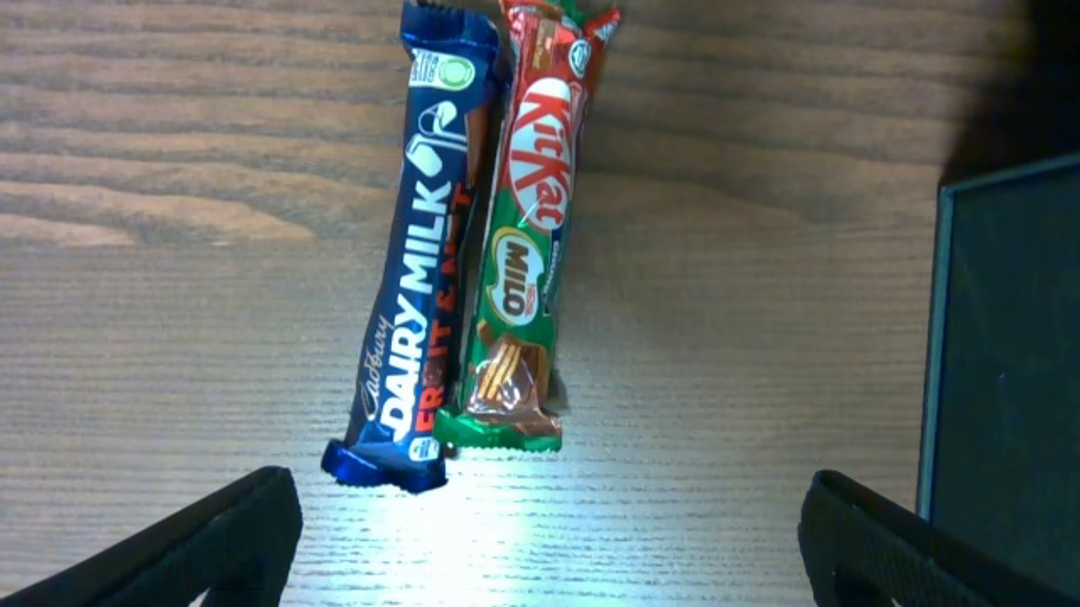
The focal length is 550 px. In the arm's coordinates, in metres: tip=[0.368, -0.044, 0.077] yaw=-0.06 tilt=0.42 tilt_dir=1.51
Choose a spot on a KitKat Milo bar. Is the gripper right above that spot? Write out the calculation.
KitKat Milo bar: at (496, 415)
Spot straight below the gripper: (540, 411)
Gap right in the image: about -0.013 m
Gap up in the image: about -0.001 m
Image right, in the arm's axes = (cos(yaw), sin(yaw)) = (cos(-0.06), sin(-0.06)) = (0.998, -0.060)
Image up, in the arm's axes = (-sin(yaw), cos(yaw)) = (0.060, 0.998)
Move = gap right * image right + gap up * image up = -0.013 * (0.998, -0.060) + (-0.001) * (0.060, 0.998) = (-0.013, 0.000) m
Goal = tip + move = (0.368, -0.044) + (-0.013, 0.000) = (0.355, -0.044) m
Distance to move = sqrt((-0.013)^2 + 0.000^2) = 0.013 m
Lined up (within 0.02 m)? 0.013 < 0.02, so yes
